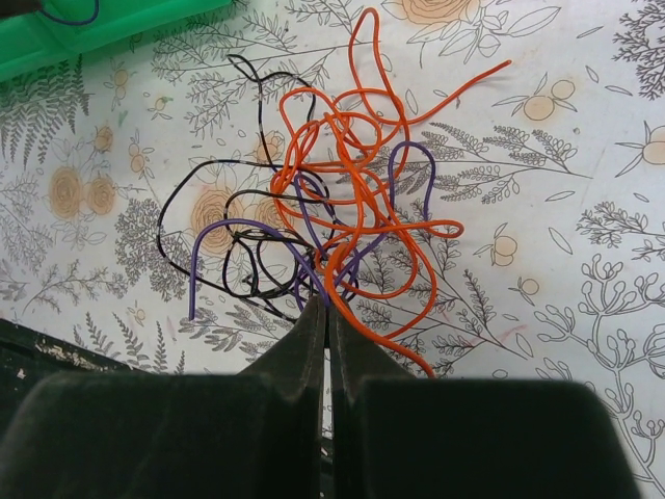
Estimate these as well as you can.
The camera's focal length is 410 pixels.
Which one is more distant from the lens: the spot at pixel (203, 208) or the spot at pixel (377, 156)? It's the spot at pixel (203, 208).
Give me the depth of the spot at pixel (103, 36). The depth is 237 mm.
So is the spot at pixel (642, 43) further from the camera than 120 mm, would you say? Return a boolean. true
Work out how far the spot at pixel (572, 278) is from the camera's viewpoint. The depth is 169 mm.
distance from camera to the spot at pixel (532, 123)? Somewhere near 173 mm.
i need the depth for the spot at pixel (345, 301) Somewhere near 208 mm.
